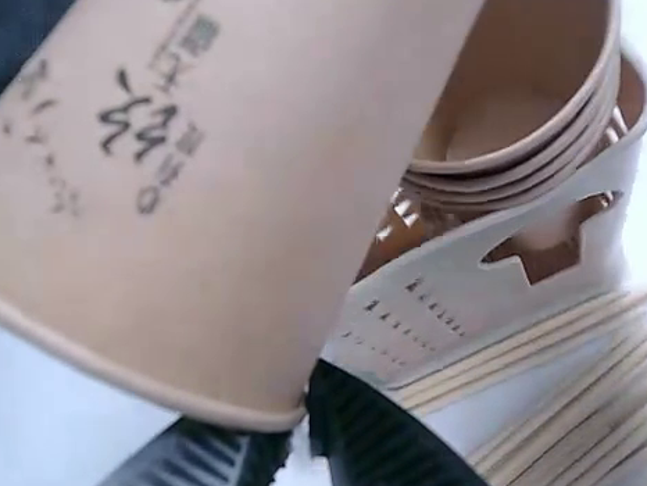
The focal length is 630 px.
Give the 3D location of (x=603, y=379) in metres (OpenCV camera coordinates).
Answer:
(0.129, 0.063, 0.286)

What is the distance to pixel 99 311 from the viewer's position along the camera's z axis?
118 millimetres

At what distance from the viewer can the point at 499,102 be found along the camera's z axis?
8.34 inches

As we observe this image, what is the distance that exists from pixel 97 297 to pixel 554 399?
0.783 feet

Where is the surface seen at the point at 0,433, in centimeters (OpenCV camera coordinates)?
(-21.9, 12.9, 42.7)

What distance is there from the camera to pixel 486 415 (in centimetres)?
30.3

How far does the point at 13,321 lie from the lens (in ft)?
0.373

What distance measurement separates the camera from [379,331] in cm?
23.9

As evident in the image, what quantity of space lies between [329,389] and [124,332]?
6.2cm

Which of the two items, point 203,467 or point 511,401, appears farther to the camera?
point 511,401

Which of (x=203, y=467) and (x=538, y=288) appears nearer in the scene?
(x=203, y=467)

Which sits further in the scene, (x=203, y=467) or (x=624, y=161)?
(x=624, y=161)

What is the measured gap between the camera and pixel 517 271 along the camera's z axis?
0.771ft

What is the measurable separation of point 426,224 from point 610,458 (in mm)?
162

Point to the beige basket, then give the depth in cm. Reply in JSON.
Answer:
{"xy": [500, 271], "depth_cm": 22.7}

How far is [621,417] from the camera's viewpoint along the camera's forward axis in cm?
27.9

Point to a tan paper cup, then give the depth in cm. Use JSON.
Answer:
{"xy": [207, 161], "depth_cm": 12.4}

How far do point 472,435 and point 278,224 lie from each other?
0.699ft

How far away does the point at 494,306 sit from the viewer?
26.7 cm
